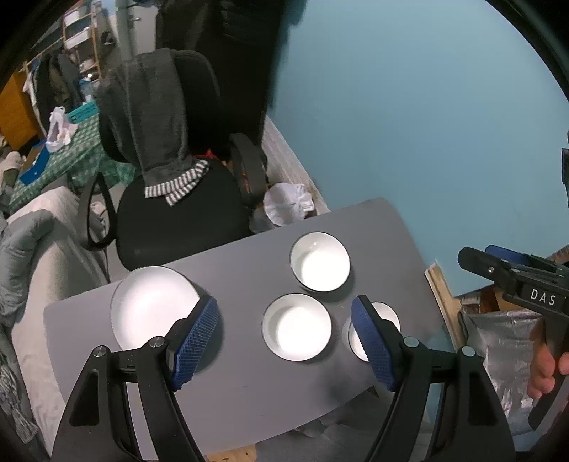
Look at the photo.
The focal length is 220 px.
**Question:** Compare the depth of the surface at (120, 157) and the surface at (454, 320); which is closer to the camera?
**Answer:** the surface at (454, 320)

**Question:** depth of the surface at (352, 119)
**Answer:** about 536 mm

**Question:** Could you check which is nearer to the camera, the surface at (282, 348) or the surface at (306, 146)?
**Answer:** the surface at (282, 348)

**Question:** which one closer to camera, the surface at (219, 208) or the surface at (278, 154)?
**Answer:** the surface at (219, 208)

